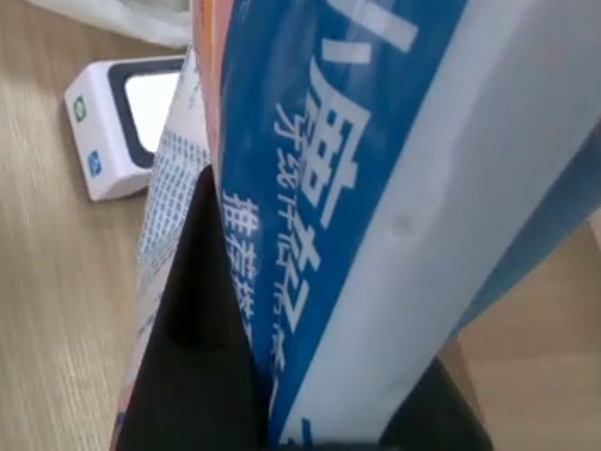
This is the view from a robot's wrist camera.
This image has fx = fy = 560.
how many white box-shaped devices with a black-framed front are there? there is one.
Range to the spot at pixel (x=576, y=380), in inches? roughly 21.4 in
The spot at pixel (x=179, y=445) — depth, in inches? roughly 2.5 in
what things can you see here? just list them a blue and white plastic package, a small white box-shaped device, black gripper parts, a wooden surface
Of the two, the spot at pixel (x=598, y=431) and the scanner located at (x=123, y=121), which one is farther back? the spot at pixel (x=598, y=431)
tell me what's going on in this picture a black gripper is up against a shiny blue and white package with chinese writing, with a small white device on a wood-look surface behind it.
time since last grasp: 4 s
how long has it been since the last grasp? 4 seconds
